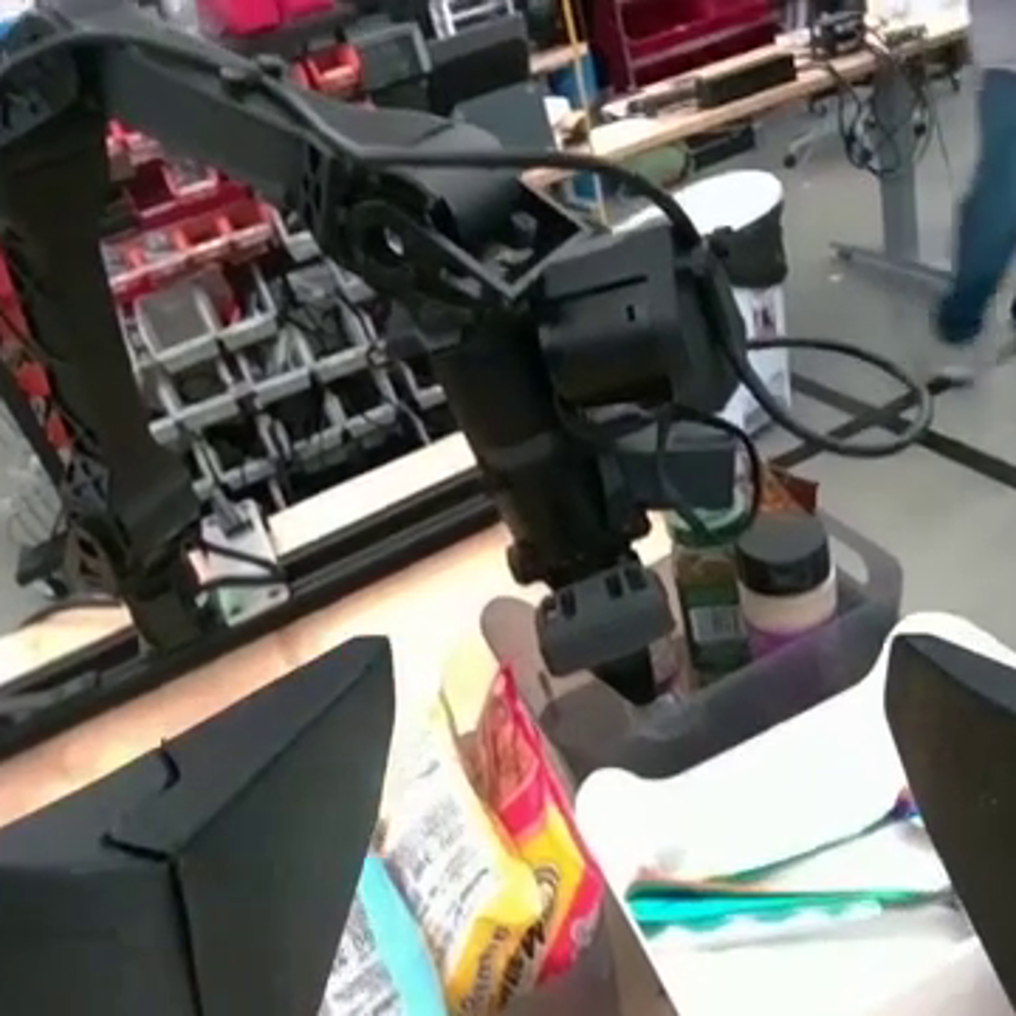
(1) I need to know whether the spice jar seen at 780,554 is narrow enough for fingers that open to 7 cm. Is it?
1) No 2) Yes
Solution: 2
(2) Express, in the camera's frame, the shift needed to bring the spice jar seen at 780,554 to the location of the barcode label seen at 718,625: left/right, up/down, forward/back.
1) 2 cm left, 4 cm down and 7 cm forward 2) 2 cm left, 4 cm up and 7 cm forward
Solution: 1
